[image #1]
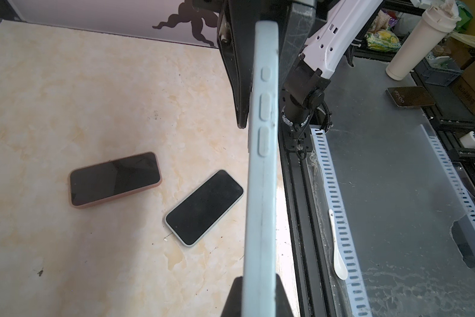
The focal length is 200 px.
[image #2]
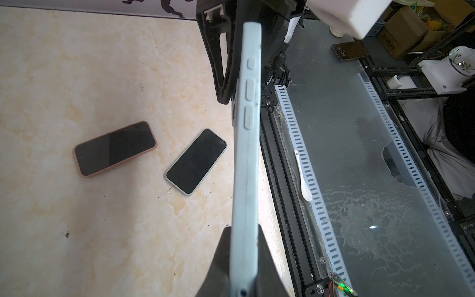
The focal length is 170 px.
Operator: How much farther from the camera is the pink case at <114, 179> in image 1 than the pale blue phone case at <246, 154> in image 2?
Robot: 30.9 centimetres
